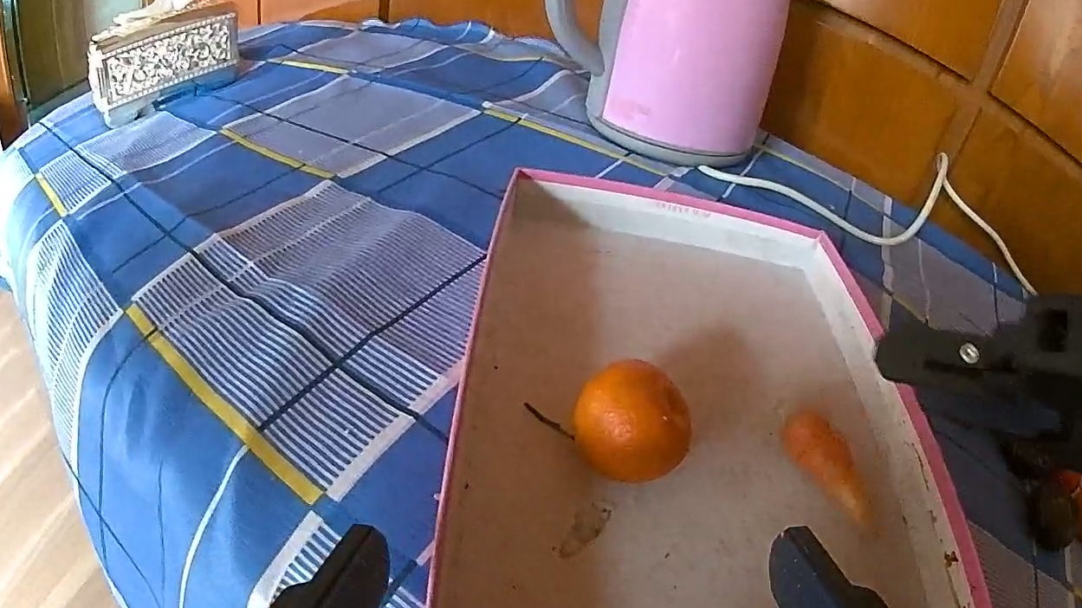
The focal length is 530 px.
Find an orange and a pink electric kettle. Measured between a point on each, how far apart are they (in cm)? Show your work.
Orange: at (632, 428), depth ≈ 16.0 cm
Pink electric kettle: at (695, 9), depth ≈ 29.4 cm
Offset in the image plane ≈ 27.6 cm
Depth offset = 29.4 - 16.0 = 13.4 cm
Straight-line distance = sqrt(offset in the image plane^2 + depth offset^2) = sqrt(27.6^2 + 13.4^2) = 30.7 cm
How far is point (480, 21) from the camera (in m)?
0.58
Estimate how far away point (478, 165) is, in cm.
32.9
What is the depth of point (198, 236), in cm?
23.6
